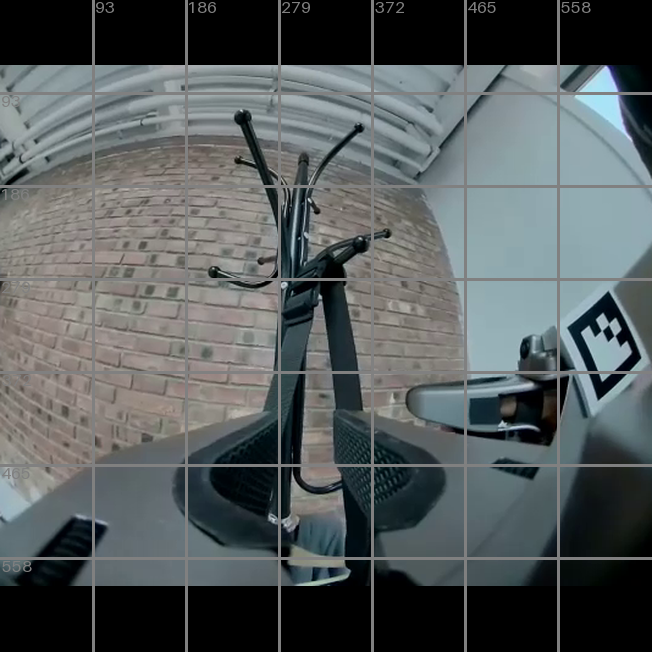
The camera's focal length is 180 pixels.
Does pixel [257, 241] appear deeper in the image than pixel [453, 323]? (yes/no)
no
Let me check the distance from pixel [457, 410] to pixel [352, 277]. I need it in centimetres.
~63.3 centimetres
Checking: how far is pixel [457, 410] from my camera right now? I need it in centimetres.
~11.6 centimetres
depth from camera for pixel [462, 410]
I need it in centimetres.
~11.2 centimetres
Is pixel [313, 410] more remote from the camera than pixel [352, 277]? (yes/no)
no
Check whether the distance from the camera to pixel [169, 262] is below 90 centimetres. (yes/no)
yes
